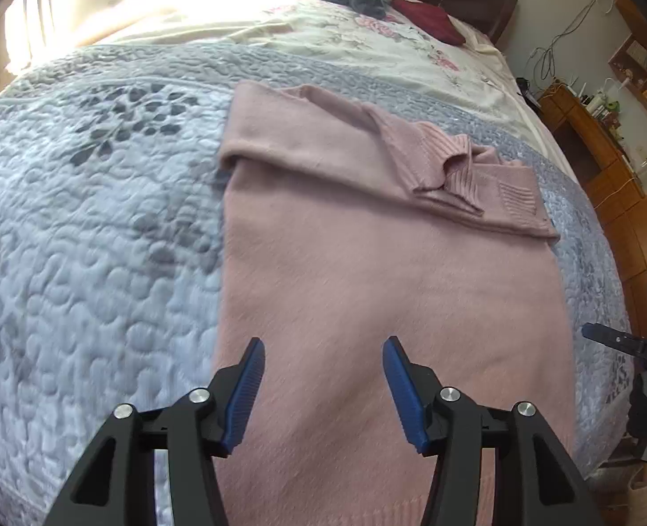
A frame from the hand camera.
Input: what is distance of the sweater @ <368, 258> to the camera
No need to be exact.
Output: 9 inches
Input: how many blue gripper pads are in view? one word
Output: Two
Input: I'd like the distance from the camera to the quilt @ <101, 235>. No need to be exact.
Output: 6 inches
Input: distance between the spot at pixel <140, 151> and the sweater @ <368, 258>? No need to be exact.
Output: 10 inches
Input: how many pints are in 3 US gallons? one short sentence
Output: There are 24 pints in 3 US gallons.
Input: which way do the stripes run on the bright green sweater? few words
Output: It's plain pink, no stripes
Input: How far back from the lens is the spot at pixel <413, 370>? No need to be exact.
Output: 4 inches
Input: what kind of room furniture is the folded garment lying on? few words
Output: A bed
